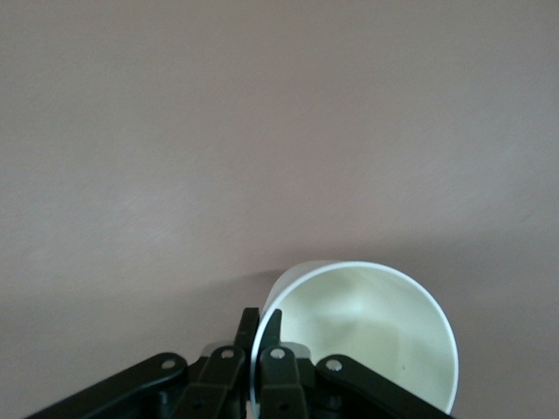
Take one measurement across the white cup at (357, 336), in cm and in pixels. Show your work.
Actual span ≈ 8.5 cm
Opposite edges: (255, 339), (453, 335)
Span in pixels = √((453 − 255)² + (339 − 335)²) = 198 px
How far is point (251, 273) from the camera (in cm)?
23.3
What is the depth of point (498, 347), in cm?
23.6
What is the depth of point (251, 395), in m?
0.123
